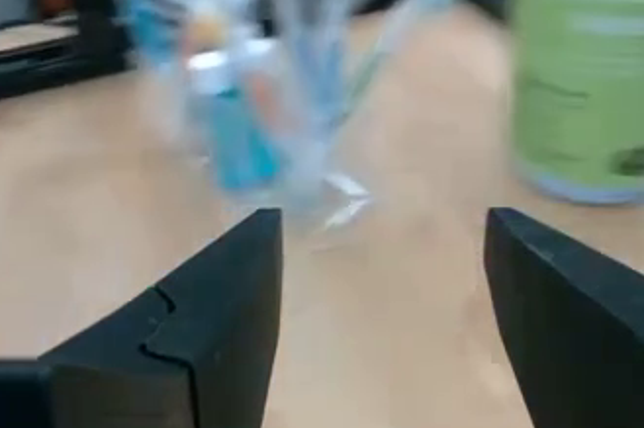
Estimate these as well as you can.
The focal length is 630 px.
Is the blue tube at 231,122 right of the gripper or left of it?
left
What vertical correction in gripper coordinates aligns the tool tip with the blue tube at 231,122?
Down 7.8cm.
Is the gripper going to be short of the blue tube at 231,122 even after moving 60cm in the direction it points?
No.
